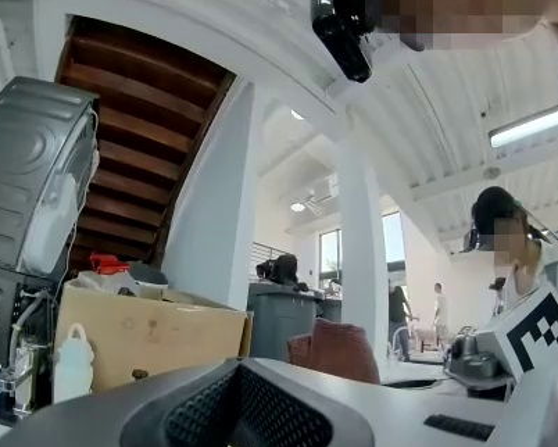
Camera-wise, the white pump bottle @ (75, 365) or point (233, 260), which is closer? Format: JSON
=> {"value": "white pump bottle @ (75, 365)"}
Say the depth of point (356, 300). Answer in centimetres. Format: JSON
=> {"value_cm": 132.3}
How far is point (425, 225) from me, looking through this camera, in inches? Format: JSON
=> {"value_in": 138.6}
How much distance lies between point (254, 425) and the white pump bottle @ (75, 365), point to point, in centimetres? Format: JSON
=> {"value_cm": 44.2}
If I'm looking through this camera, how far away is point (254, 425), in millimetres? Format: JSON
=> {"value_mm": 67}
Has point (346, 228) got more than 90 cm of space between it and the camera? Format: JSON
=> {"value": true}
